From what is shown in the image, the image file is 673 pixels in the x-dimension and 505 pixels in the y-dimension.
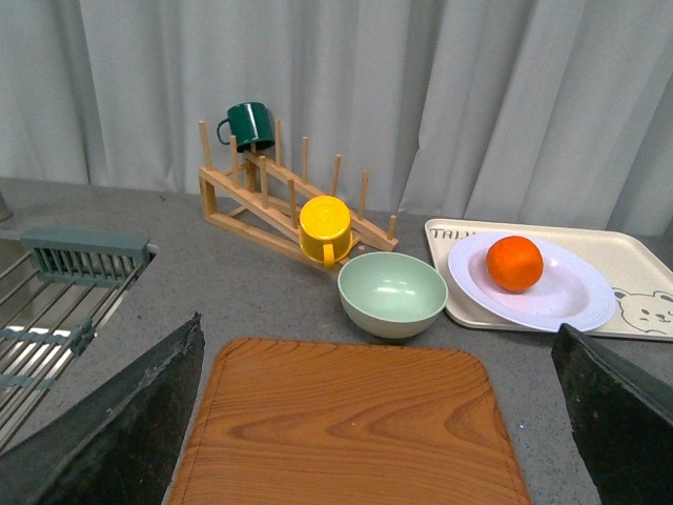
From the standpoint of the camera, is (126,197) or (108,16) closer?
(108,16)

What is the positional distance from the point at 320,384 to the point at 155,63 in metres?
0.604

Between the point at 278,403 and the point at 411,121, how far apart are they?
51.3cm

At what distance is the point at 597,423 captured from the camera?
8.4 centimetres

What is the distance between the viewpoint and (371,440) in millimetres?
392

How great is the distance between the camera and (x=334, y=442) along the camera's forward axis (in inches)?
15.27

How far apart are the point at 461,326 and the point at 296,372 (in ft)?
0.754

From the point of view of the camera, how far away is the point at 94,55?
675 mm

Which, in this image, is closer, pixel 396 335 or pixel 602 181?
pixel 396 335

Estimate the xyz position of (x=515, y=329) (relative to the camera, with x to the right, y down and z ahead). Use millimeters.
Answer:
(233, 92, 542)

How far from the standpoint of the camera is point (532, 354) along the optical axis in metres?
0.512

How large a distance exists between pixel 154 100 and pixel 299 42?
277mm

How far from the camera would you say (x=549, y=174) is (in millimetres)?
739

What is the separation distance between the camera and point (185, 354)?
0.086 metres

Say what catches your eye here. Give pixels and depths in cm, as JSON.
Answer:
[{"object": "sink grid", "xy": [64, 306], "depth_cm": 63.8}, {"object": "wooden board", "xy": [348, 421], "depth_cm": 40.7}]

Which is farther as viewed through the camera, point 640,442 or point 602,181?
point 602,181

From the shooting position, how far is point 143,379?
7.6cm

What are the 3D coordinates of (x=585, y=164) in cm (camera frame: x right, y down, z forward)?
(43.0, -16.3, 71.9)
